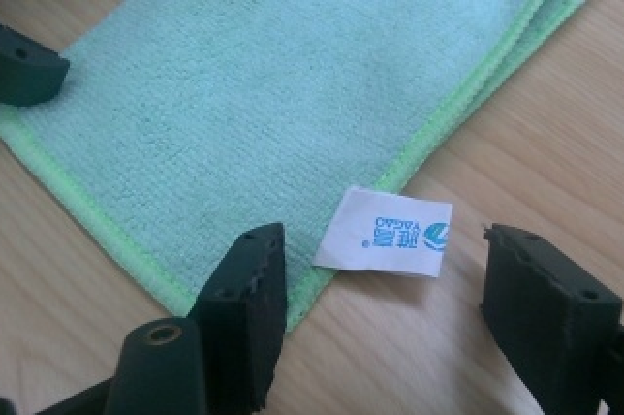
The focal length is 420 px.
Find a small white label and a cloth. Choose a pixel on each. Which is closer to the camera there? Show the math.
Small white label: pixel (386, 235), depth ≈ 10.1 cm
Cloth: pixel (237, 107), depth ≈ 13.3 cm
Compare the depths: 10.1 < 13.3
Closer: small white label
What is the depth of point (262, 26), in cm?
14.5
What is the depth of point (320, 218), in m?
0.103
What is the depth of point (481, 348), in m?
0.105
